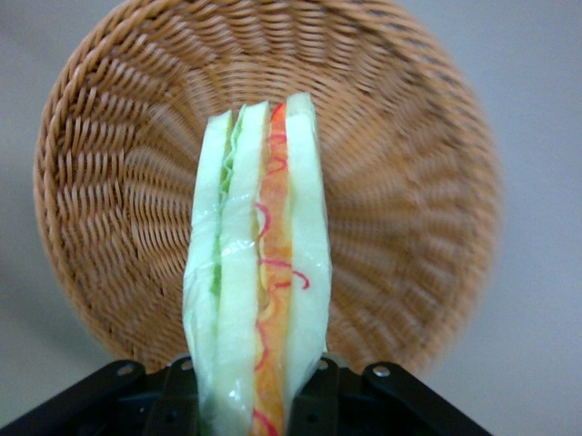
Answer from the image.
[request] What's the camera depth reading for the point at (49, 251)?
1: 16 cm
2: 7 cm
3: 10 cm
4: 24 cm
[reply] 4
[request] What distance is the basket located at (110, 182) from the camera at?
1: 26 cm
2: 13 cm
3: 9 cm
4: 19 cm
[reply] 1
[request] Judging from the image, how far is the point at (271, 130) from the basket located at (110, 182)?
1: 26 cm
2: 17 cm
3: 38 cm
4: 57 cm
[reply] 2
